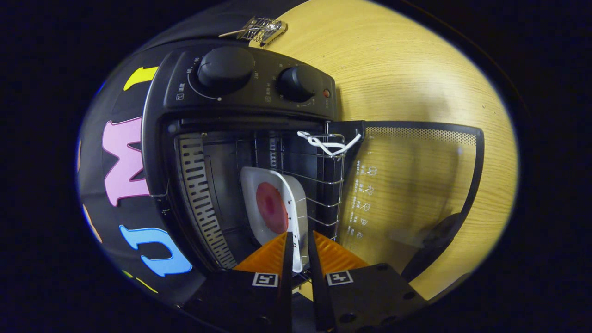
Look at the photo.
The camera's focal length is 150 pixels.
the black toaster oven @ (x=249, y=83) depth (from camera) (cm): 8.9
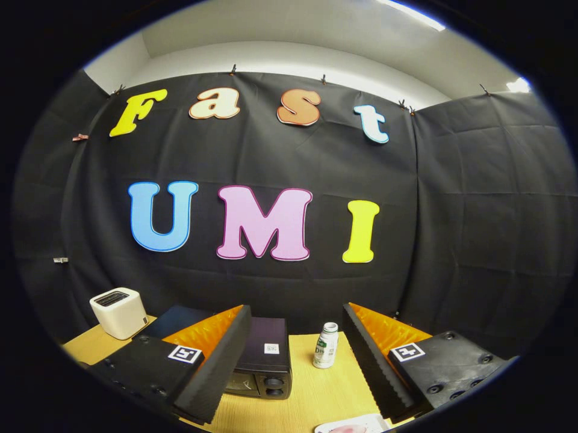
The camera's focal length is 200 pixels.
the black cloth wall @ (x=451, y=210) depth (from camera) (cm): 74.7
